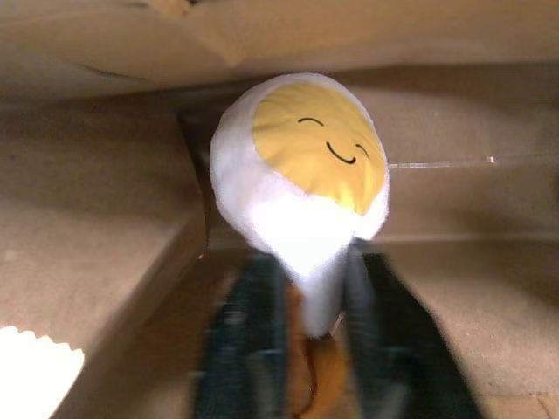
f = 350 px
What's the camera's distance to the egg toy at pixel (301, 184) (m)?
0.086
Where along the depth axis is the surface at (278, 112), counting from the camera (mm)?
99
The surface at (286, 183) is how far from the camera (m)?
0.086
